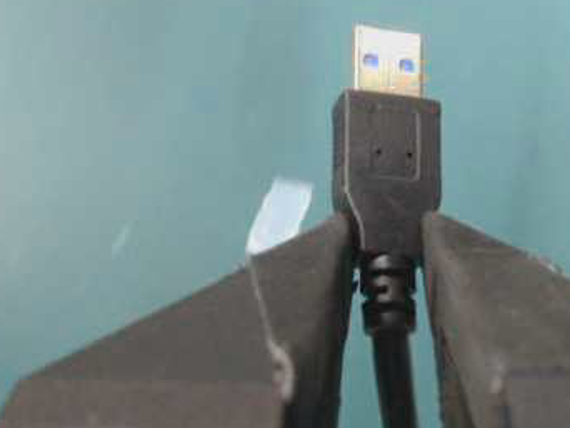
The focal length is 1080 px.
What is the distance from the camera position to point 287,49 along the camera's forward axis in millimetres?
248

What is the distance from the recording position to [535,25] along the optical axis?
25.4cm

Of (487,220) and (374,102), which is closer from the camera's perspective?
(374,102)

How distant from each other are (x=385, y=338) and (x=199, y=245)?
7.2cm

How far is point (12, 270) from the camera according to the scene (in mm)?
219

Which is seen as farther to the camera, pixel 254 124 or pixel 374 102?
pixel 254 124

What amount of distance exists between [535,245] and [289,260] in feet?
0.367

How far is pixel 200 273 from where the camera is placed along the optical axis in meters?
0.220

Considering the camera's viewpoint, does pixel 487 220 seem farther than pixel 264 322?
Yes

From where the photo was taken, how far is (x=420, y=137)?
0.164 meters

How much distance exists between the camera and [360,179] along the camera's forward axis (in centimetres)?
16.2

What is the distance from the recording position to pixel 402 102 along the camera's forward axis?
165 mm

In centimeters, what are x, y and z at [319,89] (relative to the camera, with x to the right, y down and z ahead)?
(0.8, -2.8, 24.3)

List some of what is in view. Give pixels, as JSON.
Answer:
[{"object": "wire", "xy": [385, 170]}]

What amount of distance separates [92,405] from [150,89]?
17.0 centimetres

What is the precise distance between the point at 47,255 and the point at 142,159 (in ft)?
0.095

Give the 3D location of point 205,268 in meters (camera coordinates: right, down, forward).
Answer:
(-0.016, 0.011, 0.220)

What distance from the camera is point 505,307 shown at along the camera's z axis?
0.333 ft
